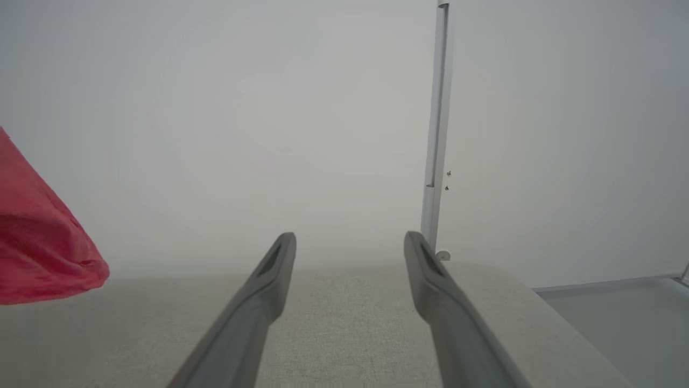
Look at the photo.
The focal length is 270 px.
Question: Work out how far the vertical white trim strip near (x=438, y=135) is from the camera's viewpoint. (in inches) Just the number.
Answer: 23.8

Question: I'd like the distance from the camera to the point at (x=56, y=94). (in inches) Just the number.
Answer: 18.7

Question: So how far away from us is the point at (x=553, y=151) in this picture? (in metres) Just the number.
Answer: 0.669

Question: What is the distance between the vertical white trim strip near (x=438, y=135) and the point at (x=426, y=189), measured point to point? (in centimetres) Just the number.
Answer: 13.0

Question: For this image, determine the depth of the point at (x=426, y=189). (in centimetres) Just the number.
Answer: 64.1

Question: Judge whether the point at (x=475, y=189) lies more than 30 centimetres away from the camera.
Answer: yes

